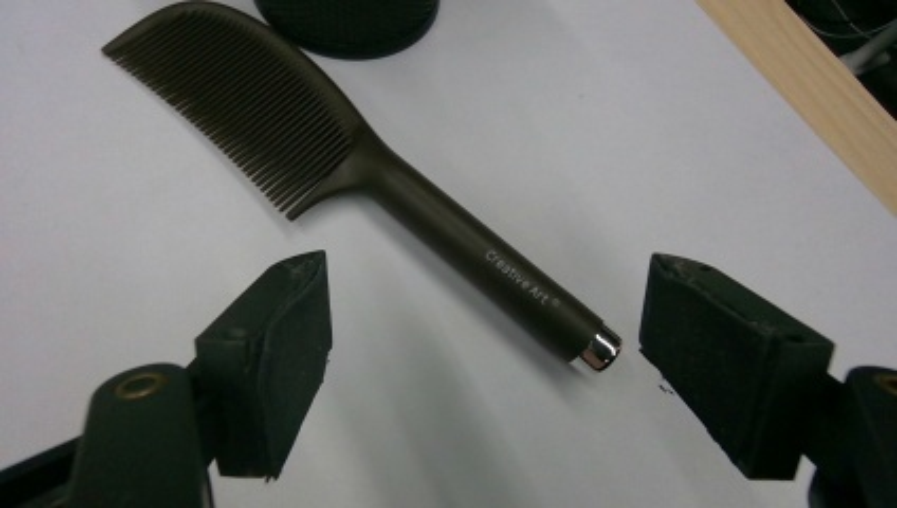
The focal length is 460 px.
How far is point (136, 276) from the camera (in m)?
0.150
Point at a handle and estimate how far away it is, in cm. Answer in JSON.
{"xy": [548, 312], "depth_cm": 14.8}
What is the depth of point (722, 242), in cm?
19.3
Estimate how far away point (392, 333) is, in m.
0.157
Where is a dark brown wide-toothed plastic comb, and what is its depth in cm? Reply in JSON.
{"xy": [229, 73], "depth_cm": 17.7}
